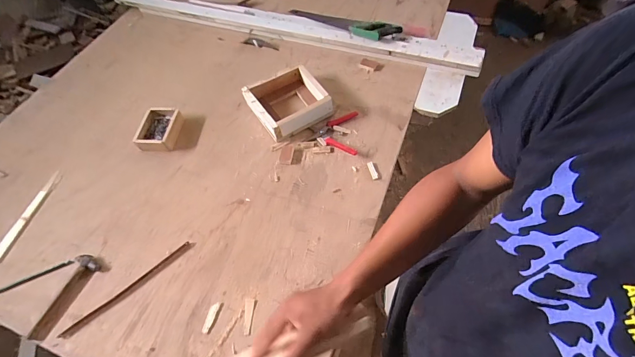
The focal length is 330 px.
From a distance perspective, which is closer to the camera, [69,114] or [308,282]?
[308,282]

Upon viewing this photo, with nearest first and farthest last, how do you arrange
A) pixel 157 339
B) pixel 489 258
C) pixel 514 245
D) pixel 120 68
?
1. pixel 514 245
2. pixel 489 258
3. pixel 157 339
4. pixel 120 68

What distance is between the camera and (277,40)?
45.22 inches

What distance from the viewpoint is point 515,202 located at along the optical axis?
282 millimetres

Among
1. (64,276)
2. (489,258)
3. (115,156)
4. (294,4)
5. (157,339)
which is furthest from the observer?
(294,4)

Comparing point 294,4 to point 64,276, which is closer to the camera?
point 64,276

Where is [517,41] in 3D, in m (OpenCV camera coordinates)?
(1.173, -0.800, 1.874)

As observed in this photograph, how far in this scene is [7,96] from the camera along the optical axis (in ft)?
7.191

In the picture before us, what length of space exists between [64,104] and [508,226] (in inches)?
50.10

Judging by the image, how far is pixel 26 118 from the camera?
3.503ft

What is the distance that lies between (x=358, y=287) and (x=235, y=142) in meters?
0.626

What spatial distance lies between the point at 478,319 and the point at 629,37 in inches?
10.75

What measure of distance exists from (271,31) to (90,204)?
774 millimetres

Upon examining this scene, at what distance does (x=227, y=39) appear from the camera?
47.34 inches

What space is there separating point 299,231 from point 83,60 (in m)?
0.955

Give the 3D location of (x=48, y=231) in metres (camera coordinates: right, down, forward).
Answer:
(-0.670, 0.134, 0.850)

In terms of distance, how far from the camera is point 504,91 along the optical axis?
1.087ft

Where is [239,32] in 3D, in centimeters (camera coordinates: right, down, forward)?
(-28.0, -52.6, 120.1)

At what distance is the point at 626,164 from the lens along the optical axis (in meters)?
0.194

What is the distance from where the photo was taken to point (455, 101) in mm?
921

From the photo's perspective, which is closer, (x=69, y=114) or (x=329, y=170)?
(x=329, y=170)

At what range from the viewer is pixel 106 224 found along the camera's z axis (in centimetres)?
85.2

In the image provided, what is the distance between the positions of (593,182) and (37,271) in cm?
104.5
